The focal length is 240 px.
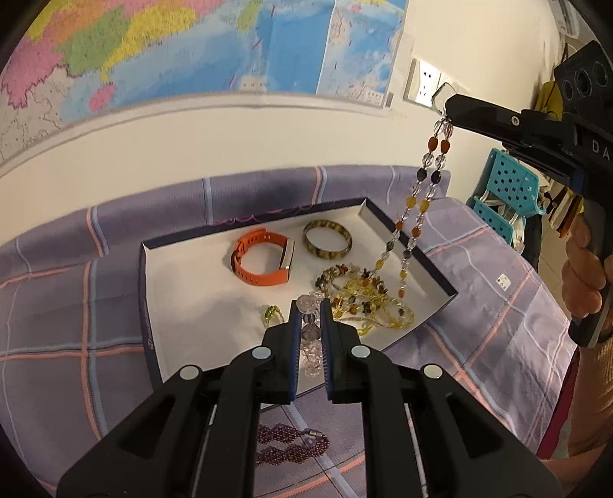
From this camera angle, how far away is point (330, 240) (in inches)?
11.32

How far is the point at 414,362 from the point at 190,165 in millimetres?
337

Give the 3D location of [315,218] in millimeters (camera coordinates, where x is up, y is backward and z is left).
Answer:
(36, -299, -9)

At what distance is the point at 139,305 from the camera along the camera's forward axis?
0.503ft

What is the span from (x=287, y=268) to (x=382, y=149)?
1.020ft

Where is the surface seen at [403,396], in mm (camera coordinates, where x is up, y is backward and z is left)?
(-50, -62, -32)

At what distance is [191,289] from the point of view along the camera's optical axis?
0.672 ft

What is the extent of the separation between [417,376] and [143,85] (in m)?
0.325

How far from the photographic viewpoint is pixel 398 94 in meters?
0.326

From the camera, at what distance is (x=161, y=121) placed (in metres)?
0.204

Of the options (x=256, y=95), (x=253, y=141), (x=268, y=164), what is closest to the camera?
(x=256, y=95)

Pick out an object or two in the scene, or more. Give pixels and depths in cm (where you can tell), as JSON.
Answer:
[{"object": "beaded necklace", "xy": [416, 207]}, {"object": "tray", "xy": [441, 282], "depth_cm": 24.2}]

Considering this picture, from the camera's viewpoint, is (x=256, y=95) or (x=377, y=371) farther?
(x=256, y=95)

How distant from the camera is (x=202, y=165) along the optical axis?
10.58 inches

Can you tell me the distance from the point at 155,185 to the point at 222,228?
120 millimetres

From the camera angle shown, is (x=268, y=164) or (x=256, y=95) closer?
(x=256, y=95)

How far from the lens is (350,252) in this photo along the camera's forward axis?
0.280m

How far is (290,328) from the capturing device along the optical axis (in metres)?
0.095
